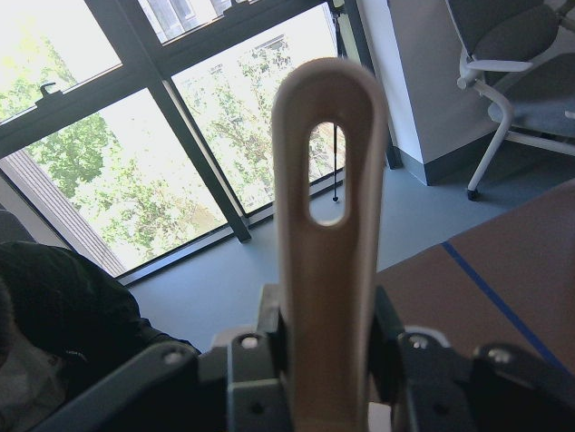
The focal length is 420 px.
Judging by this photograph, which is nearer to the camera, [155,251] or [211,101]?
[211,101]

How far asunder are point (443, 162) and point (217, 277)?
4.072ft

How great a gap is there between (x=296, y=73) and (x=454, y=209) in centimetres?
189.9

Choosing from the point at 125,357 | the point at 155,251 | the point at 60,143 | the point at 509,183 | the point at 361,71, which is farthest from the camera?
the point at 155,251

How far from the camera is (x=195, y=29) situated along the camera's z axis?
5.568 feet

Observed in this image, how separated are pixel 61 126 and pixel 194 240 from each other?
930 millimetres

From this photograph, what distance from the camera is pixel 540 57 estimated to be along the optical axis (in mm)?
1560

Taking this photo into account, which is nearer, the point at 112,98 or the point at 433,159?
the point at 112,98

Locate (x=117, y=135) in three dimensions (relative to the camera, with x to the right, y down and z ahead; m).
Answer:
(-0.803, -0.380, 1.987)

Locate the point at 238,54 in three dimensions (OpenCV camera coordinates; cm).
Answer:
(-22.6, -73.6, 191.5)

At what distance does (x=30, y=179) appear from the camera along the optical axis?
203.6 cm

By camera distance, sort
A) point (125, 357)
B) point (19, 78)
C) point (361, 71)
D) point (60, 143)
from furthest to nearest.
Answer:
point (60, 143)
point (19, 78)
point (125, 357)
point (361, 71)

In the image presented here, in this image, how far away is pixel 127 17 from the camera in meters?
1.617

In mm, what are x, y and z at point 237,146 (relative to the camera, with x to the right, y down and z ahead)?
(-261, -360, 2178)

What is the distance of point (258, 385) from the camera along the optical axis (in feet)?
0.294

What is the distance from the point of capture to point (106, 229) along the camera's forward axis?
7.451 ft

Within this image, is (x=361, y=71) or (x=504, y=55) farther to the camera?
(x=504, y=55)

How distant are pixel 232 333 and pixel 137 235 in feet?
7.733

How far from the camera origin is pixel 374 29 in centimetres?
169.2

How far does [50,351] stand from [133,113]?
1.408 meters

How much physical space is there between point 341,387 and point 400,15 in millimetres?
1646

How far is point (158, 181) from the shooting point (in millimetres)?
2167

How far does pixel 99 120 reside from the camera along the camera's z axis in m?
1.933
